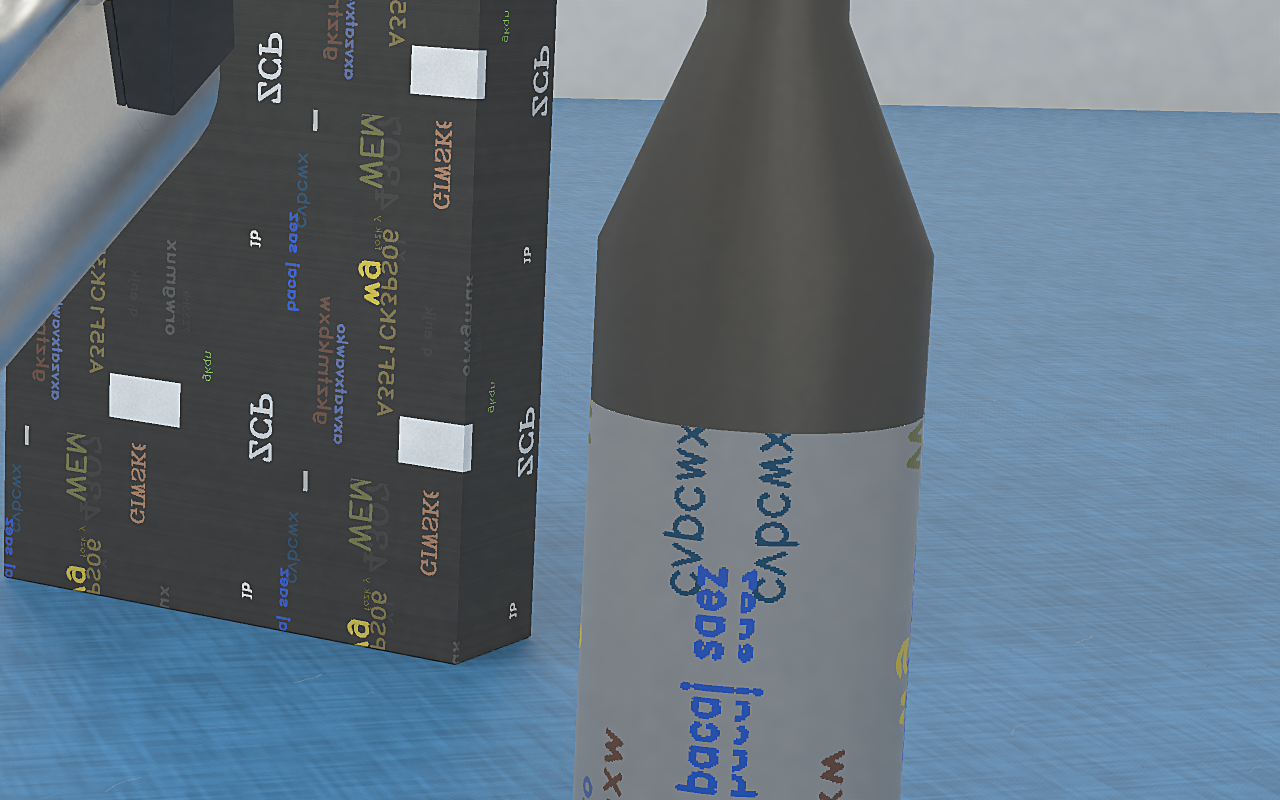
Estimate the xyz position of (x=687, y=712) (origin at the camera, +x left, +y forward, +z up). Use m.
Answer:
(-0.010, 0.644, -0.069)

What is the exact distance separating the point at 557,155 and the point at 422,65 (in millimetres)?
2040

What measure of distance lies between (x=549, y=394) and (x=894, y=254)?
0.94 m

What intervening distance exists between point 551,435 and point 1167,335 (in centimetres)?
59.9

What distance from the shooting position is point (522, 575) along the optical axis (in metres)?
1.04

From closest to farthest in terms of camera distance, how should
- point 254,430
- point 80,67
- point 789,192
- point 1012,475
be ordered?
point 80,67, point 789,192, point 254,430, point 1012,475

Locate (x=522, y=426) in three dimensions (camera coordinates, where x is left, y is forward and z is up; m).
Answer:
(0.041, 1.028, -0.009)

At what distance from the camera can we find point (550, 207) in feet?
8.24

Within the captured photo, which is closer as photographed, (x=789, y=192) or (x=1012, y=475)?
(x=789, y=192)

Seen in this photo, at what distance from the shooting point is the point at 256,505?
104.2cm

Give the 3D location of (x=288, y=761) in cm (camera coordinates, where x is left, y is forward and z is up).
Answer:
(10.6, 89.0, -10.9)

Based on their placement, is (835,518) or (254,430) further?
(254,430)

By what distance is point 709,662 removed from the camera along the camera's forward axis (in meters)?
0.64

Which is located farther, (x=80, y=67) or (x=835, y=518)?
(x=835, y=518)

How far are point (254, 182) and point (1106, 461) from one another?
56.9cm

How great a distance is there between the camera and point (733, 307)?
0.63m

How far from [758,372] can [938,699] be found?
388 mm

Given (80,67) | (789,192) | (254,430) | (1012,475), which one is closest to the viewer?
(80,67)

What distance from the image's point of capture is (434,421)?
100.0 centimetres

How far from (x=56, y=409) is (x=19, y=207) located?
2.016 feet

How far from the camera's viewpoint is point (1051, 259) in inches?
90.54

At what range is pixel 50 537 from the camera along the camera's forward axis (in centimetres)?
109.0

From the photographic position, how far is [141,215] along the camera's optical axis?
1051mm
